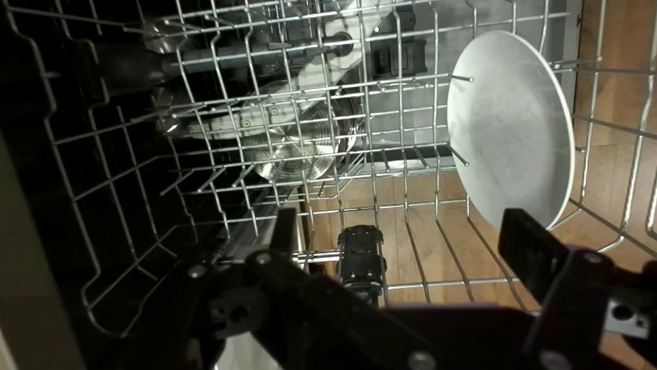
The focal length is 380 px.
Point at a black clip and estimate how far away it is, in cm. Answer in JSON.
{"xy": [361, 255], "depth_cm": 45.0}
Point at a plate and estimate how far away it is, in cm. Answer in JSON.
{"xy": [508, 128], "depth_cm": 36.2}
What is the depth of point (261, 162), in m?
0.494
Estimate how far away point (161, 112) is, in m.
0.450
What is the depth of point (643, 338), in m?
0.113
